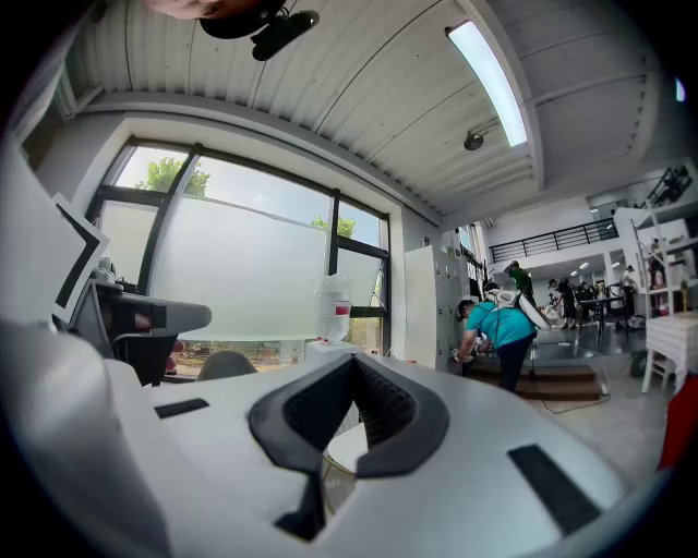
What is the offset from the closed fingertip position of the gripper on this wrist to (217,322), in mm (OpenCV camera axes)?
(-1107, 328, 1031)

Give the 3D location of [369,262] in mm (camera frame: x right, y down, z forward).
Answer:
(254, -199, 2207)

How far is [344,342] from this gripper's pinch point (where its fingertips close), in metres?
1.11

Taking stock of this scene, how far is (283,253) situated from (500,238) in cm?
801.3

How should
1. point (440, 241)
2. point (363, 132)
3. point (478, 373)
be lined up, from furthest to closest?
1. point (440, 241)
2. point (478, 373)
3. point (363, 132)

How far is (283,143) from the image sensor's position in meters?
1.33

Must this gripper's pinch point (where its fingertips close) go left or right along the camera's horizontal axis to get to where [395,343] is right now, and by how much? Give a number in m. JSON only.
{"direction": "right", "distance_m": 0.585}

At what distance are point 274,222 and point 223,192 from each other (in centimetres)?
61.5

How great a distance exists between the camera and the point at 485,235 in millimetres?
5842

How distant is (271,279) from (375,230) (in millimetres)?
1660

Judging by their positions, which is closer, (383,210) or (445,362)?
(445,362)

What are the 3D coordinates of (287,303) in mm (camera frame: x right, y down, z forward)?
(-606, 258, 1516)

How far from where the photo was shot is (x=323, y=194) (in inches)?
75.90

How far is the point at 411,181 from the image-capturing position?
2086 millimetres

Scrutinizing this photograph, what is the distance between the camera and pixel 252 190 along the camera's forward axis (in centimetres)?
144.7

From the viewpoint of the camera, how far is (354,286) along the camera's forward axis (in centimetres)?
202.6

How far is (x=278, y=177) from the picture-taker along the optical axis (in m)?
1.61

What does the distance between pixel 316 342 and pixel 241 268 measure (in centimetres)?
93.6

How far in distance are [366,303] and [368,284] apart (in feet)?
0.80

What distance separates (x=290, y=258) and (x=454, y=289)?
6.580ft

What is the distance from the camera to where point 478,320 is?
1.38 m

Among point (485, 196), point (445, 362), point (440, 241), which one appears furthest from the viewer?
point (440, 241)

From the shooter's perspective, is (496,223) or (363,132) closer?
(363,132)

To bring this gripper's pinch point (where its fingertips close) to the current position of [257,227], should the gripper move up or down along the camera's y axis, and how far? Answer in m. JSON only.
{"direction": "up", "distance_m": 0.536}

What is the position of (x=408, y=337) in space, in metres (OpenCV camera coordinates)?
(0.696, 0.727, 1.849)

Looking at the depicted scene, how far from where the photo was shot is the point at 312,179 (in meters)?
1.78

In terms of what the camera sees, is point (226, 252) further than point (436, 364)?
No
